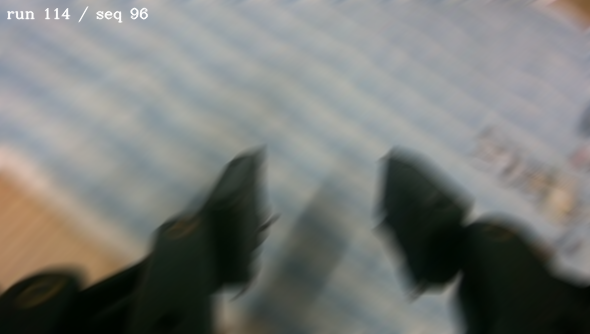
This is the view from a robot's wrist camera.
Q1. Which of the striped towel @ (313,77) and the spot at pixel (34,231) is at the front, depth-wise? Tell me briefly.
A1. That's the spot at pixel (34,231).

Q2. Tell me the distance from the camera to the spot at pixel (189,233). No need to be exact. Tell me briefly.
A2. It's roughly 7 centimeters from the lens.

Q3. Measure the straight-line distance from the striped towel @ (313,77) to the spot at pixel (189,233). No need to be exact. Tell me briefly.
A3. My estimate is 11 centimeters.

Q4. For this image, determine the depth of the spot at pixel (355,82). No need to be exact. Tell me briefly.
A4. 15 centimeters, roughly.

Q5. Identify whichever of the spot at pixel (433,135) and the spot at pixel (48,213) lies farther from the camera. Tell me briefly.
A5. Probably the spot at pixel (433,135).

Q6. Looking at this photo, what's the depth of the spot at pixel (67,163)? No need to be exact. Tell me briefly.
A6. Close to 12 centimeters.

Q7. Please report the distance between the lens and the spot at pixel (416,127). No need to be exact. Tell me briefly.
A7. 15 centimeters or so.

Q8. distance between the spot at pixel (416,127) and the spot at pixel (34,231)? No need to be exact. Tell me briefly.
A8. Close to 17 centimeters.

